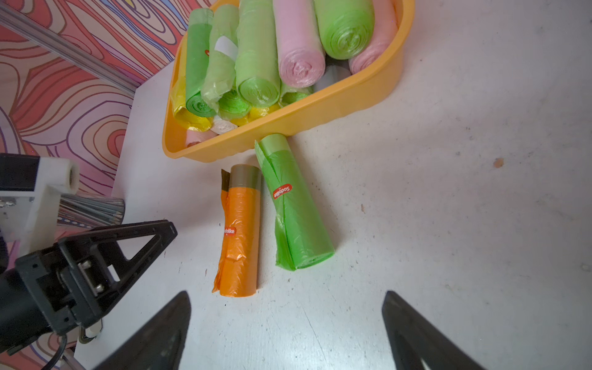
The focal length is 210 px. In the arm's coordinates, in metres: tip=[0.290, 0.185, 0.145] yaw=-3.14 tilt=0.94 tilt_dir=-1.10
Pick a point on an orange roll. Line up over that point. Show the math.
Orange roll: at (235, 281)
Going straight down, the gripper lands at: (359, 282)
Gap right in the picture ≈ -0.129 m
Gap up in the picture ≈ -0.004 m
Picture right, in the arm's axes = (cos(yaw), sin(yaw)) = (cos(-3.14), sin(-3.14)) = (-1.000, -0.002)
Picture up, in the arm's axes = (-sin(yaw), cos(yaw)) = (0.002, -1.000)
Move = gap right * picture right + gap up * picture up = -0.129 * (-1.000, -0.002) + (-0.004) * (0.002, -1.000) = (0.129, 0.004) m
Target = tip + move = (0.290, 0.185) + (0.129, 0.004) = (0.419, 0.189) m
Length of the move = sqrt(0.129^2 + 0.004^2) = 0.129 m
Already lined up (within 0.02 m)? 0.129 >= 0.02, so no
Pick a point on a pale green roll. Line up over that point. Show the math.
Pale green roll: at (257, 73)
Going straight down, the gripper lands at: (359, 282)
Gap right in the picture ≈ -0.059 m
Gap up in the picture ≈ 0.189 m
Picture right, in the arm's axes = (cos(yaw), sin(yaw)) = (cos(-3.14), sin(-3.14)) = (-1.000, -0.002)
Picture up, in the arm's axes = (-sin(yaw), cos(yaw)) = (0.002, -1.000)
Move = gap right * picture right + gap up * picture up = -0.059 * (-1.000, -0.002) + 0.189 * (0.002, -1.000) = (0.059, -0.189) m
Target = tip + move = (0.290, 0.185) + (0.059, -0.189) = (0.349, -0.004) m
Length of the move = sqrt(0.059^2 + (-0.189)^2) = 0.198 m
Already lined up (within 0.02 m)? 0.198 >= 0.02, so no
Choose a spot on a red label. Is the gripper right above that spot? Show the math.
Red label: at (284, 189)
Going straight down, the gripper lands at: (359, 282)
Gap right in the picture ≈ -0.060 m
Gap up in the picture ≈ 0.087 m
Picture right, in the arm's axes = (cos(yaw), sin(yaw)) = (cos(-3.14), sin(-3.14)) = (-1.000, -0.002)
Picture up, in the arm's axes = (-sin(yaw), cos(yaw)) = (0.002, -1.000)
Move = gap right * picture right + gap up * picture up = -0.060 * (-1.000, -0.002) + 0.087 * (0.002, -1.000) = (0.060, -0.087) m
Target = tip + move = (0.290, 0.185) + (0.060, -0.087) = (0.350, 0.098) m
Length of the move = sqrt(0.060^2 + (-0.087)^2) = 0.106 m
Lined up (within 0.02 m)? 0.106 >= 0.02, so no
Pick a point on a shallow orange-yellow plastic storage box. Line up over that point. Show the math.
Shallow orange-yellow plastic storage box: at (364, 89)
Going straight down, the gripper lands at: (359, 282)
Gap right in the picture ≈ 0.036 m
Gap up in the picture ≈ 0.154 m
Picture right, in the arm's axes = (cos(yaw), sin(yaw)) = (cos(-3.14), sin(-3.14)) = (-1.000, -0.002)
Picture up, in the arm's axes = (-sin(yaw), cos(yaw)) = (0.002, -1.000)
Move = gap right * picture right + gap up * picture up = 0.036 * (-1.000, -0.002) + 0.154 * (0.002, -1.000) = (-0.036, -0.154) m
Target = tip + move = (0.290, 0.185) + (-0.036, -0.154) = (0.254, 0.031) m
Length of the move = sqrt((-0.036)^2 + (-0.154)^2) = 0.158 m
Already lined up (within 0.02 m)? 0.158 >= 0.02, so no
